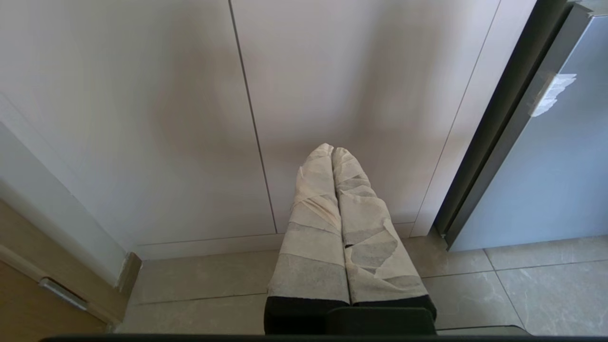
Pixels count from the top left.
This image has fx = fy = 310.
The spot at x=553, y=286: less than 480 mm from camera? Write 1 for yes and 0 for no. 0
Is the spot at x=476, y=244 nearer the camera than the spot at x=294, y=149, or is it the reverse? spot at x=294, y=149
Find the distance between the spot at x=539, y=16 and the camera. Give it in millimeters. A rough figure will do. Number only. 554
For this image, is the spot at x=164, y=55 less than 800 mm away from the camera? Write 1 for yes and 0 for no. 1
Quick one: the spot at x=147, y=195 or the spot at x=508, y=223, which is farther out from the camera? spot at x=508, y=223
